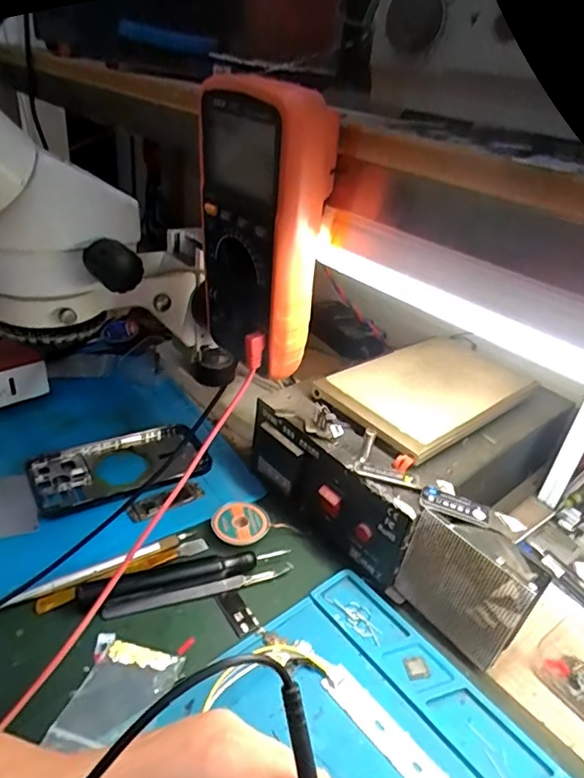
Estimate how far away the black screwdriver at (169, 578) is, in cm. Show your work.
Opposite edges: (76, 596), (289, 550)
Real size across the view ≈ 15.6 cm
Apparent size = √((289 - 76)² + (596 - 550)²) = 218 px
Focal length ≈ 520 px
Distance = focal length · real size / apparent size = 520 · 15.6 / 218 = 37.2 cm
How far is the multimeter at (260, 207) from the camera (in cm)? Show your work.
Opposite edges: (268, 77), (268, 376)
Real size across the view ≈ 19.5 cm
Apparent size = 376 - 77 = 299 px
Distance = focal length · real size / apparent size = 520 · 19.5 / 299 = 33.9 cm
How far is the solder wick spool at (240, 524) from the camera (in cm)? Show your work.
Opposite edges: (210, 524), (271, 524)
Real size across the view ≈ 4.9 cm
Apparent size = 271 - 210 = 61 px
Distance = focal length · real size / apparent size = 520 · 4.9 / 61 = 41.8 cm
